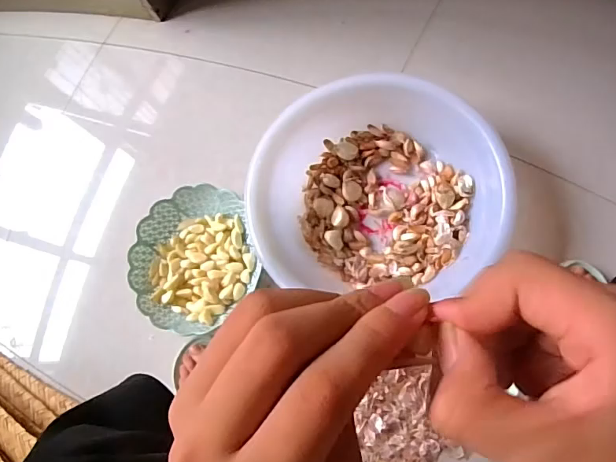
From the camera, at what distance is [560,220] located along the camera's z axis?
0.633m

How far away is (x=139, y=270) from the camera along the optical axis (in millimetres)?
684

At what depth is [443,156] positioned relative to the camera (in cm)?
66.1

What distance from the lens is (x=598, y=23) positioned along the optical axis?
2.308 ft

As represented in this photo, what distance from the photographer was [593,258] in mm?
600

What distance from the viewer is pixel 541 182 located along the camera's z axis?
25.93 inches

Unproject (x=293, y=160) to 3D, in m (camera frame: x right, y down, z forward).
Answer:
(-0.023, -0.100, 0.678)

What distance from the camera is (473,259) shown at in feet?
1.905

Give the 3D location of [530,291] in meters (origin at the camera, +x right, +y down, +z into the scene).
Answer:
(0.058, 0.015, 0.116)

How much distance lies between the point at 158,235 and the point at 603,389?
681 millimetres

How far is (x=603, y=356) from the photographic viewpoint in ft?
0.324

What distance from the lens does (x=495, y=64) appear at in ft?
2.374

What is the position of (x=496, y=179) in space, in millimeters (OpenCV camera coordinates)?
(240, -73, 593)
